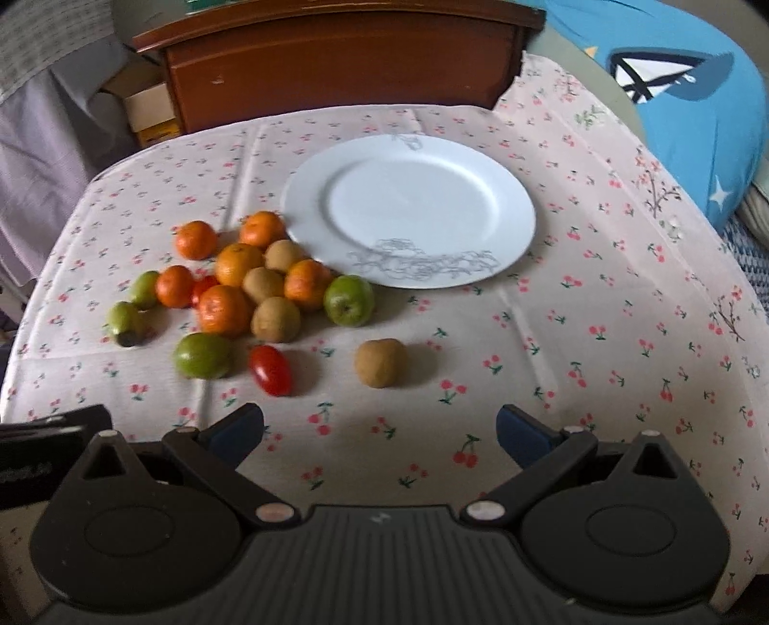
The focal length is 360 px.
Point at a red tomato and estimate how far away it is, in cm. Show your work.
Position in the image: (270, 369)
Endpoints: (258, 345), (284, 396)
Size in the image = √((284 - 258)² + (396 - 345)²) = 57 px
True size ≈ 3.1 cm
Depth = focal length · true size / size in the image = 360 · 3.1 / 57 = 19.6 cm
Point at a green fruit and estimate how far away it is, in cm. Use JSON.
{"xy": [201, 355], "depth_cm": 18.1}
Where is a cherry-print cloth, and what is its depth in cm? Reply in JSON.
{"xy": [628, 322], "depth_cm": 21.4}
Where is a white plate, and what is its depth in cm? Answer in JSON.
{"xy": [407, 211], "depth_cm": 27.3}
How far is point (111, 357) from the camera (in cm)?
19.9
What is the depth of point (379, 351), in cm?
18.0
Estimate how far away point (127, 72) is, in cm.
42.4
